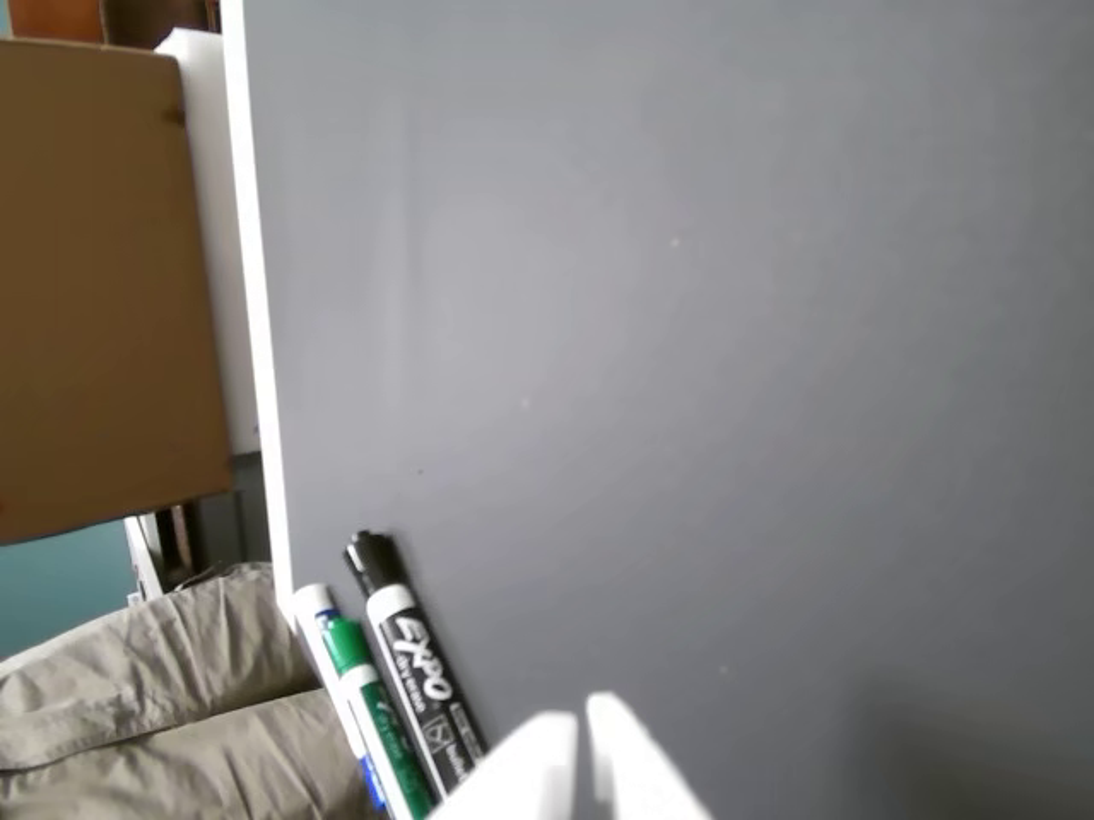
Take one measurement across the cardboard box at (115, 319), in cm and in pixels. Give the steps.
Actual size ≈ 37.0 cm
Edges: (115, 50), (115, 516)
Size in the image = 516 − 50 = 466 px
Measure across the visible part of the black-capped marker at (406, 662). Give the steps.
Actual size ≈ 2.1 cm
Edges: (385, 672), (440, 647)
Size in the image = √((440 − 385)² + (672 − 647)²) = 60 px
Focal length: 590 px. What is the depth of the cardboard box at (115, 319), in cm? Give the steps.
Depth = focal length × actual size / size in the image = 590 × 37.0 / 466 = 46.8 cm
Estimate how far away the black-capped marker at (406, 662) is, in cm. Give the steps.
Depth = focal length × actual size / size in the image = 590 × 2.1 / 60 = 20.6 cm
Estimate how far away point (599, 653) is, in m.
0.137
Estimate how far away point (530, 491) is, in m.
0.147
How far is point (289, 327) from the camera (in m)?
0.293
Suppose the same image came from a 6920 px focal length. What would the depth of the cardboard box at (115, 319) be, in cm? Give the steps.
Depth = focal length × actual size / size in the image = 6920 × 37.0 / 466 = 549.4 cm
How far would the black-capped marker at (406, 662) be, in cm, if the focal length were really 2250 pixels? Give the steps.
Depth = focal length × actual size / size in the image = 2250 × 2.1 / 60 = 78.8 cm
